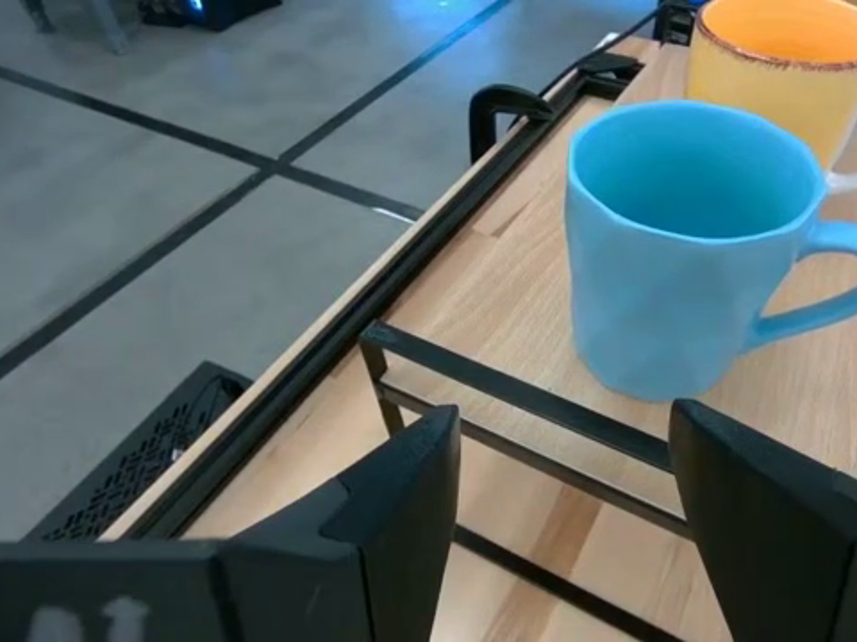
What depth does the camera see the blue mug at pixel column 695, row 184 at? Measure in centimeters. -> 23.5
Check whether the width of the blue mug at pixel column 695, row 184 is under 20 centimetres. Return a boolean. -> True
